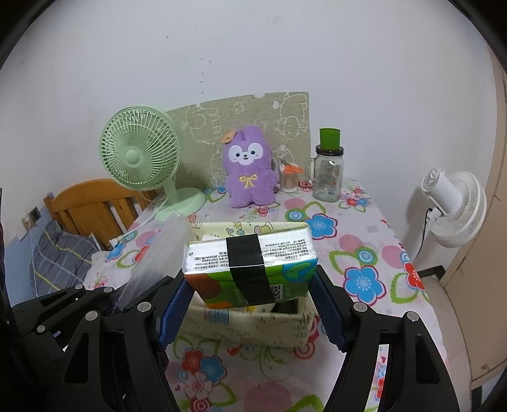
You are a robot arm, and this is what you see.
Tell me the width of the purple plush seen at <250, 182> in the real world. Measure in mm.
123 millimeters wide.

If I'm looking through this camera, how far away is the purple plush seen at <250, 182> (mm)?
It's roughly 492 millimeters from the lens.

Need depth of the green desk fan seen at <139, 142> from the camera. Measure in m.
Around 0.353 meters.

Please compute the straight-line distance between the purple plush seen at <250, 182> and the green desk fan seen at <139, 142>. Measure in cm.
Roughly 28.8 centimeters.

